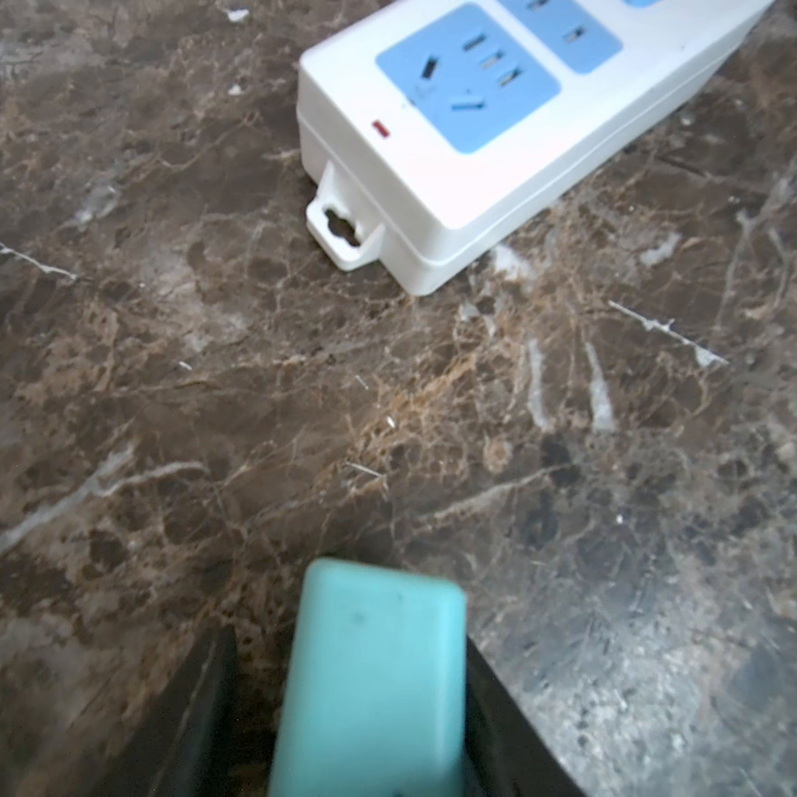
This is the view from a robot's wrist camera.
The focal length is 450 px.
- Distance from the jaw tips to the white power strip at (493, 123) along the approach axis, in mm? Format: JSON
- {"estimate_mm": 57}
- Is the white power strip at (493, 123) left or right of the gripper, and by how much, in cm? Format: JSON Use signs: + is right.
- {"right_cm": 3.7}
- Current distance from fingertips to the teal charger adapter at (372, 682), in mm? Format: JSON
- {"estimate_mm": 30}
